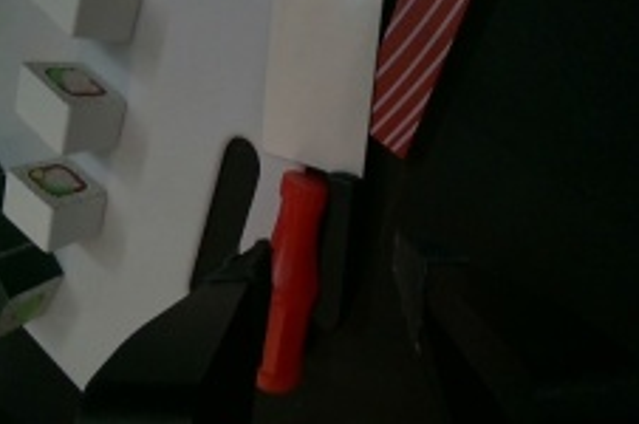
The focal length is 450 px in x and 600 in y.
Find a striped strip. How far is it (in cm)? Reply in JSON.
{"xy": [436, 18], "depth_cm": 16.3}
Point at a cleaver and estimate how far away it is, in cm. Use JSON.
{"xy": [312, 182], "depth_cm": 18.8}
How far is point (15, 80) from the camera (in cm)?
26.9
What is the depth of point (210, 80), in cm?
21.4
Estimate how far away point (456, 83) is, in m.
0.172
